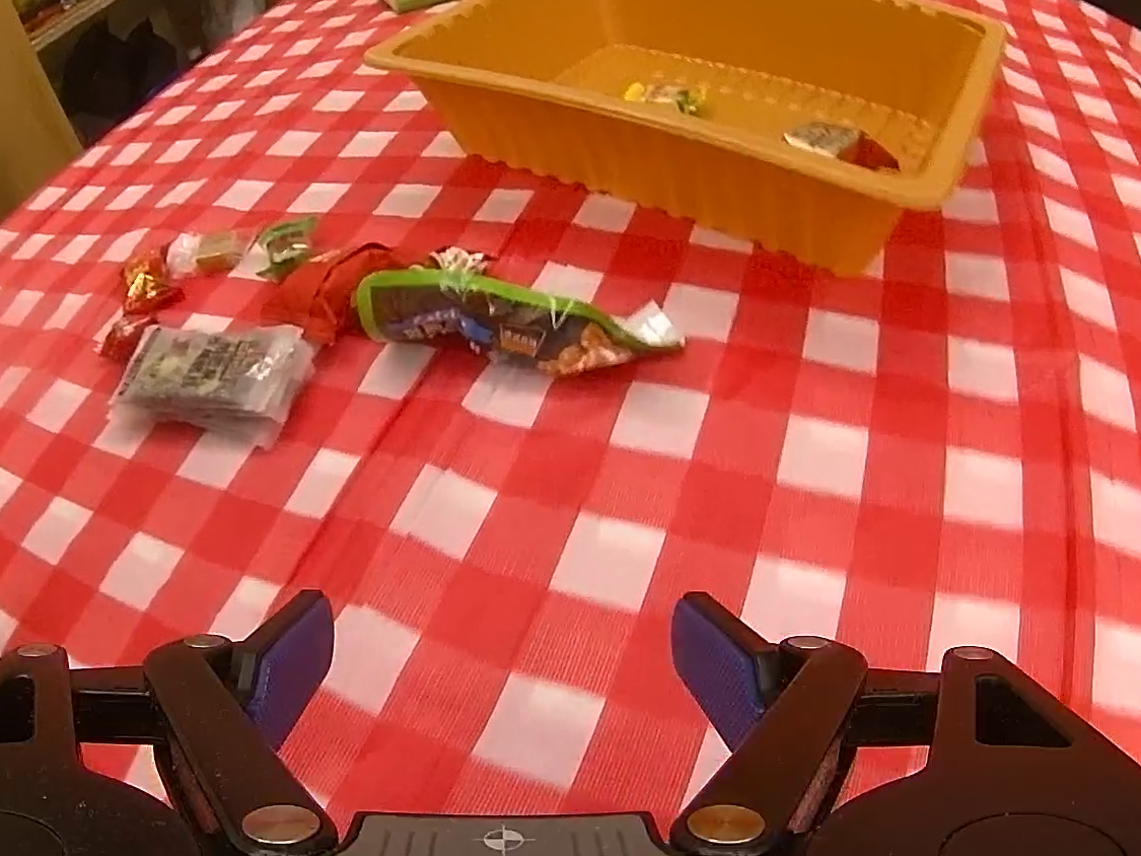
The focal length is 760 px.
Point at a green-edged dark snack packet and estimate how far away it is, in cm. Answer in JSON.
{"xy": [563, 338], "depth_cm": 25.6}
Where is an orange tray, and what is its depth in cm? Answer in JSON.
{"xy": [788, 40], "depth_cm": 37.6}
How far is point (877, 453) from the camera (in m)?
0.226
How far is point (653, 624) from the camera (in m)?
0.205
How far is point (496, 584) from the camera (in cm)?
22.2
